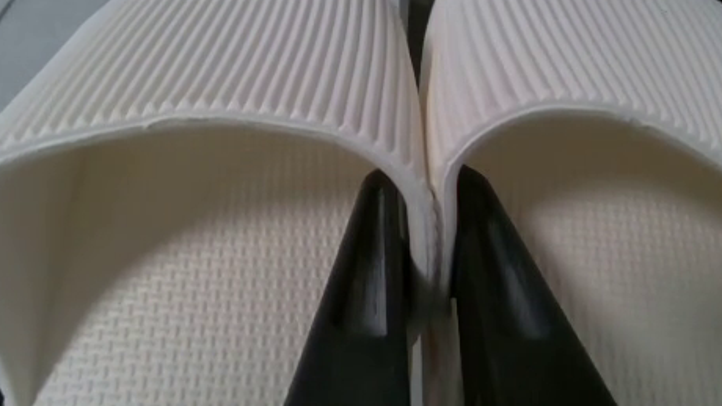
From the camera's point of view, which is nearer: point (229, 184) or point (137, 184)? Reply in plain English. Looks like point (137, 184).
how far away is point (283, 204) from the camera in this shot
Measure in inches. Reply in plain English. The camera is 7.6 inches from point (283, 204).
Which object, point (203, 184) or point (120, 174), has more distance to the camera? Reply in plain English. Point (203, 184).
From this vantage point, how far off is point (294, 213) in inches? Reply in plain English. 7.4 inches.
